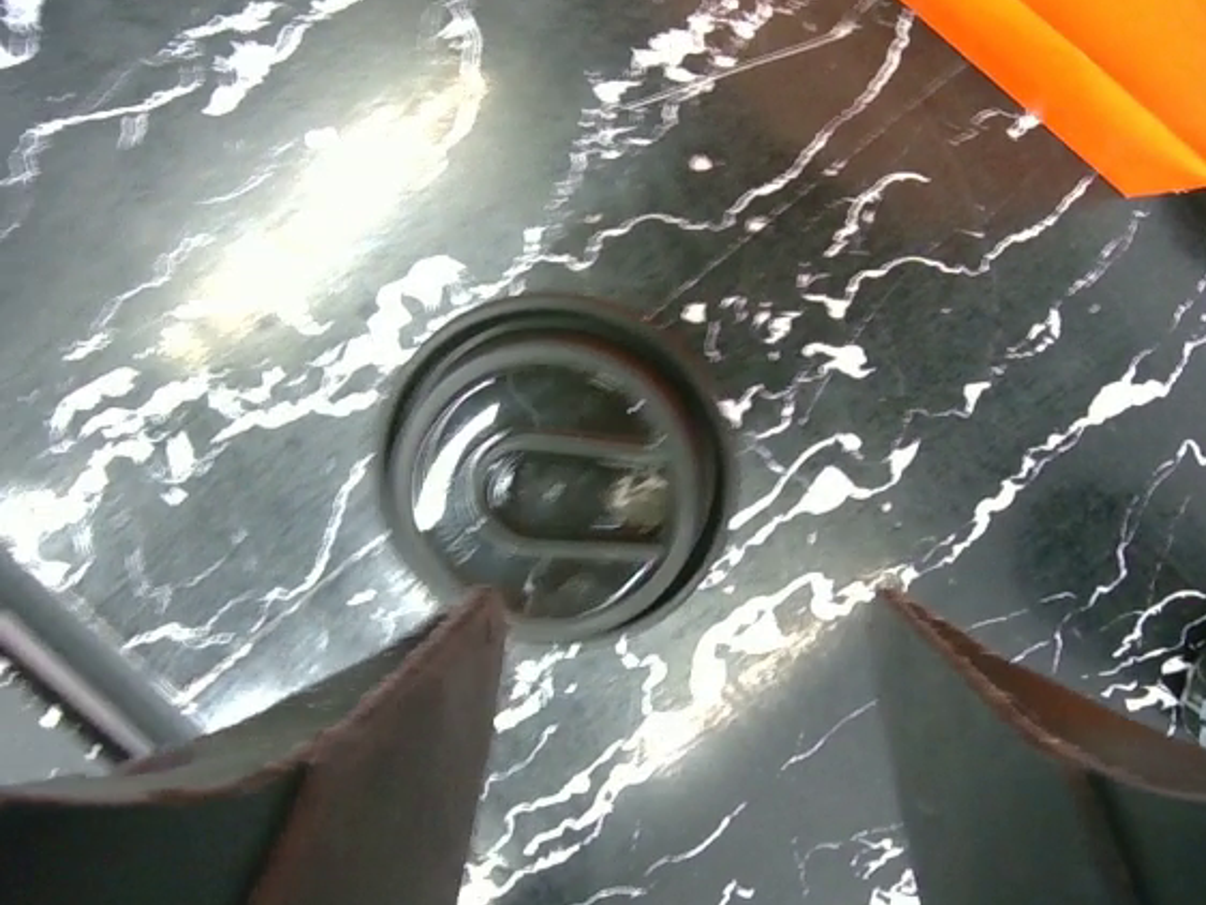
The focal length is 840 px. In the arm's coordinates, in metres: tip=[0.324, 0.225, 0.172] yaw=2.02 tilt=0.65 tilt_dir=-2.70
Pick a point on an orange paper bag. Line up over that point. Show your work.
Orange paper bag: pixel (1181, 78)
Spot straight below the gripper: (687, 535)
Offset right in the picture ≈ 0.117 m
Offset up in the picture ≈ 0.103 m
Picture right, in the arm's axes = (cos(yaw), sin(yaw)) = (cos(2.02), sin(2.02)) = (-0.434, 0.901)
Picture up, in the arm's axes = (-sin(yaw), cos(yaw)) = (-0.901, -0.434)
Move = offset right × picture right + offset up × picture up = 0.117 × (-0.434, 0.901) + 0.103 × (-0.901, -0.434) = (-0.144, 0.061) m
New position = tip + move = (0.324, 0.225) + (-0.144, 0.061) = (0.180, 0.286) m
Length of the move = √((-0.144)² + 0.061²) = 0.156 m
Lined up already (within 0.02 m)? 0.156 ≥ 0.02, so no
